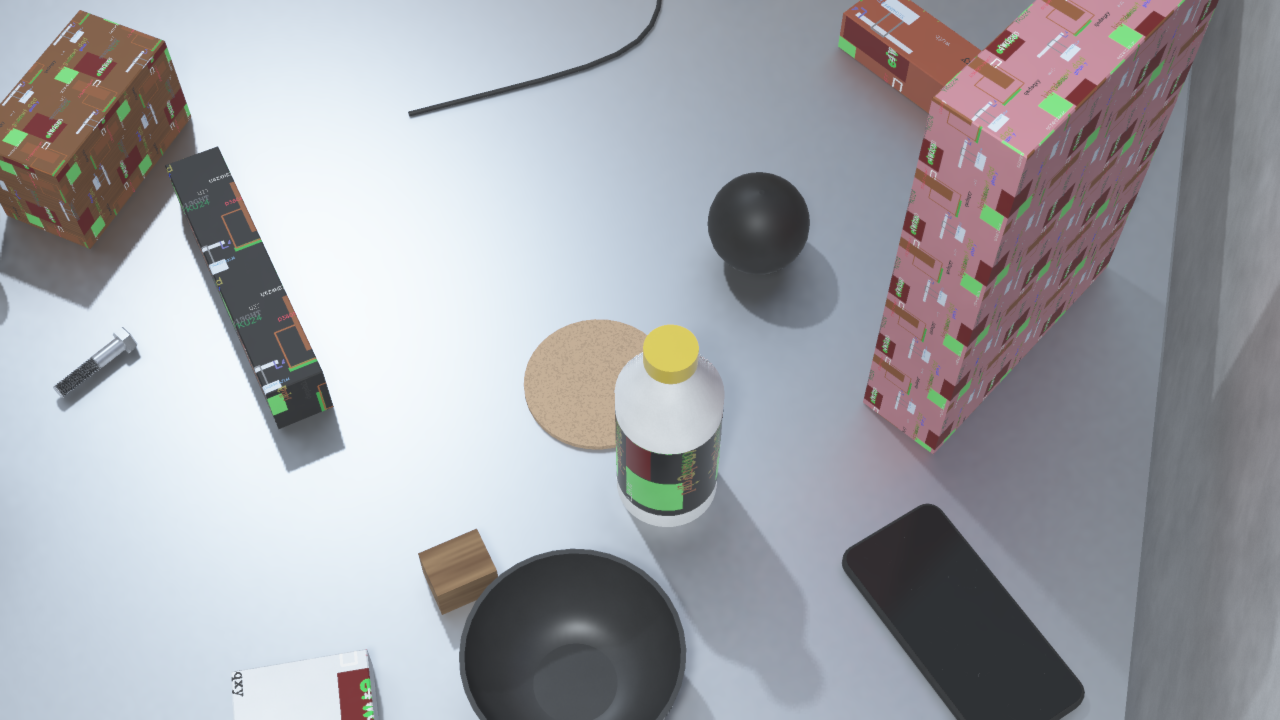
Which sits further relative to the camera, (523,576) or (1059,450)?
(1059,450)

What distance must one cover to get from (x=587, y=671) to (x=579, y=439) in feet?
0.500

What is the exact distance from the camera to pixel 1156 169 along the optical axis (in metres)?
1.157

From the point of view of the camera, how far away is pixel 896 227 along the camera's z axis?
1.131 meters

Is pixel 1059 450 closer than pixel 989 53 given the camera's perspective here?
No

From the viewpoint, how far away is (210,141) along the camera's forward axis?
3.836ft

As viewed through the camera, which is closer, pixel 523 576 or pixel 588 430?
pixel 523 576

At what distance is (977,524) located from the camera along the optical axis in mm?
1014

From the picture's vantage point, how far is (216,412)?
105.5 cm

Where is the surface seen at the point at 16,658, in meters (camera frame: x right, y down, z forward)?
(-0.362, 0.173, 0.969)

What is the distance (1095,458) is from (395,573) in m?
0.436

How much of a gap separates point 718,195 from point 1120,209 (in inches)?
9.90

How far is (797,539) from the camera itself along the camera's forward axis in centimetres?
100.9

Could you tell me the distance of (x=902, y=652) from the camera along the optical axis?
971 mm

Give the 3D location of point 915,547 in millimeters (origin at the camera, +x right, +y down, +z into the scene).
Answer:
(164, 112, 997)

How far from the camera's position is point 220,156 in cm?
110.7

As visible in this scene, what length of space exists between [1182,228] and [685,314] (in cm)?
51.3

